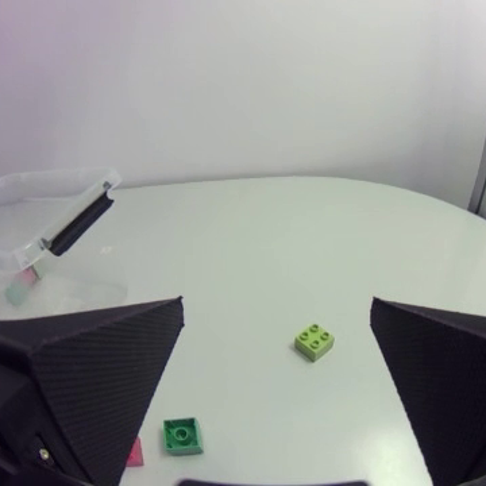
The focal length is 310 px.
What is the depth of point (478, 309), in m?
0.36
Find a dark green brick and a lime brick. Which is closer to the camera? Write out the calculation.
Dark green brick: at (182, 432), depth ≈ 22.4 cm
Lime brick: at (315, 342), depth ≈ 31.3 cm
Comparison: 22.4 < 31.3
Answer: dark green brick
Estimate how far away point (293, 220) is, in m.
0.56
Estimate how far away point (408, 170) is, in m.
0.78
